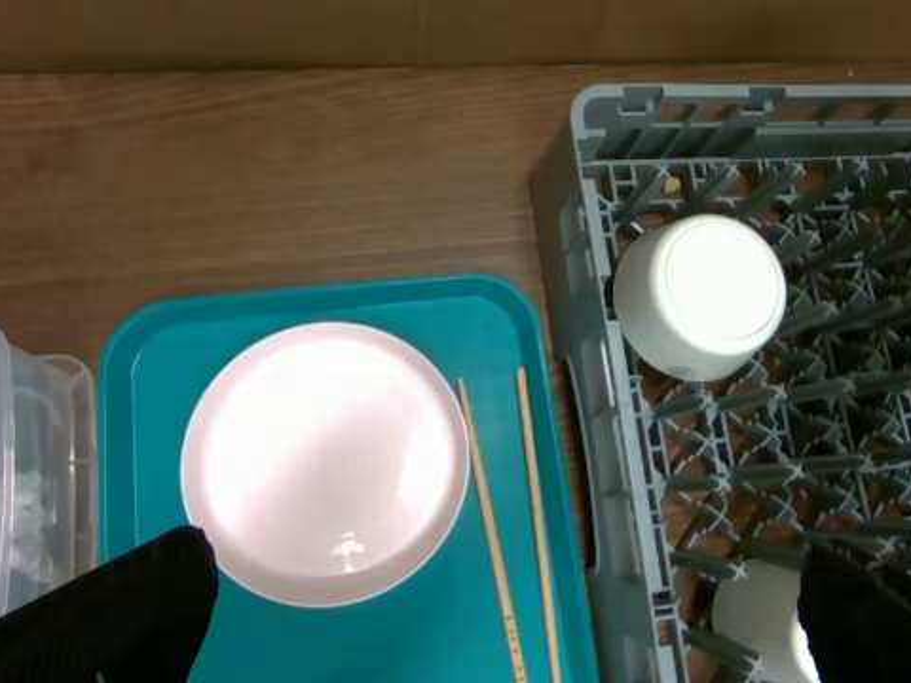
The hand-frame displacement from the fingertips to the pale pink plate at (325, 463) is 13 centimeters to the left, 19 centimeters down and 27 centimeters forward.
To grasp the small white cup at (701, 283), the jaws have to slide right.
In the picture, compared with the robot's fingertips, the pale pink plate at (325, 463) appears higher.
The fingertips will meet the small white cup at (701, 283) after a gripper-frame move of 12 centimeters to the right, 7 centimeters down and 31 centimeters forward.
